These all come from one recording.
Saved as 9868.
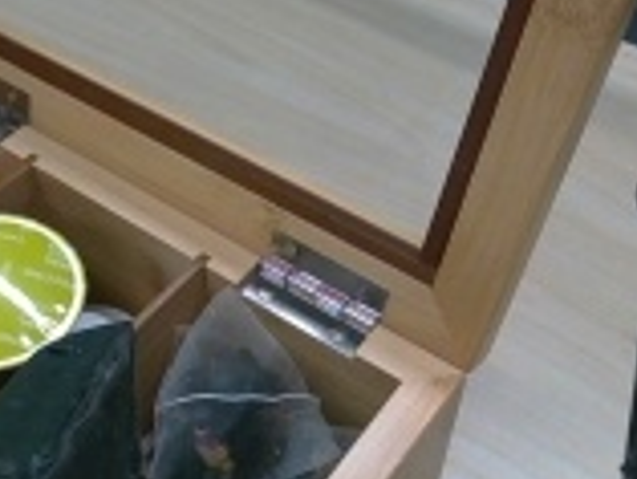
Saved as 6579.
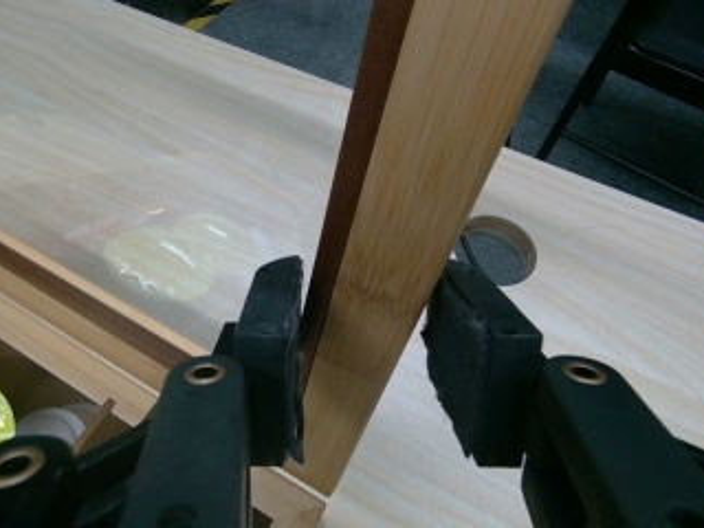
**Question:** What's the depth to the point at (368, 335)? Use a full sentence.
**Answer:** In camera coordinates, the point at (368, 335) has a depth of 8.5 cm.

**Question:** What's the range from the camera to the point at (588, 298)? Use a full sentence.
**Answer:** The picture puts the point at (588, 298) at a depth of 28.2 cm.

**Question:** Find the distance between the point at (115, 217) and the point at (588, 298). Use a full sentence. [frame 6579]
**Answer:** The distance separating the point at (115, 217) and the point at (588, 298) is roughly 28.5 cm.

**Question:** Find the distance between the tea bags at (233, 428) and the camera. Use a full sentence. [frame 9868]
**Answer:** The depth of the tea bags at (233, 428) is 22.2 cm.

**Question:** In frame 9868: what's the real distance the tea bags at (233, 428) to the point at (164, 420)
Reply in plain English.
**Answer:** Straight-line distance, the tea bags at (233, 428) to the point at (164, 420): 1.8 cm.

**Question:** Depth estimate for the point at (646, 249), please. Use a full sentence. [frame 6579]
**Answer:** Relative to the camera, the point at (646, 249) sits at a depth of 30.3 cm.

